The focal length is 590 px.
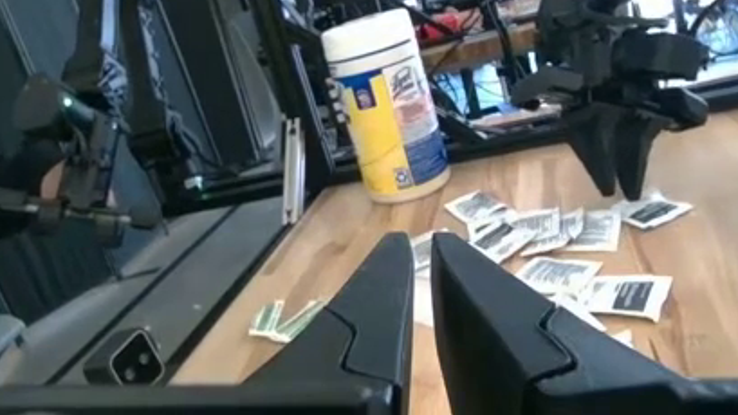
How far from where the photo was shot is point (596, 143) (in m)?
0.49

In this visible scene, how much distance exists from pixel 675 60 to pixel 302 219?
464mm

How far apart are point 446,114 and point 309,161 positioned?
203 millimetres

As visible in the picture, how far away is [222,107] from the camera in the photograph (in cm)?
365.6

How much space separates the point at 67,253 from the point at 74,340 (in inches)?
23.04

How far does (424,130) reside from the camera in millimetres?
677

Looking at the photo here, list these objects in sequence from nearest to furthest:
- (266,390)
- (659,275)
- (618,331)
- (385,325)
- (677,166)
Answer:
(266,390)
(385,325)
(618,331)
(659,275)
(677,166)

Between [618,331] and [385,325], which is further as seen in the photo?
[618,331]

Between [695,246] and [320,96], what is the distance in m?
0.54

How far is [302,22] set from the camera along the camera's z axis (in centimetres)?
78.1

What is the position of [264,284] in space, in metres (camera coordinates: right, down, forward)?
(-0.106, 0.077, 0.606)

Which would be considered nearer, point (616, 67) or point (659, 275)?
point (659, 275)

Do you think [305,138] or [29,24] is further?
[29,24]

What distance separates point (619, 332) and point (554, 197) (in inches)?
9.07

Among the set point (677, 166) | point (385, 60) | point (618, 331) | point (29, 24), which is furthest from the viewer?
point (29, 24)

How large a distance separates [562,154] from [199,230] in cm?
324.4

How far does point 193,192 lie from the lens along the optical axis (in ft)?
3.07

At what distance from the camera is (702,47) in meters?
0.45

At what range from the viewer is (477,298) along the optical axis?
79mm

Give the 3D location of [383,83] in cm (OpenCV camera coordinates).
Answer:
(1.6, -13.8, 64.7)

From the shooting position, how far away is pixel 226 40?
139.45 inches

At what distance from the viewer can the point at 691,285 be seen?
0.40 m

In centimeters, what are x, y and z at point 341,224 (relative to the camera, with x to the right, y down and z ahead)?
(-3.1, 1.9, 69.3)
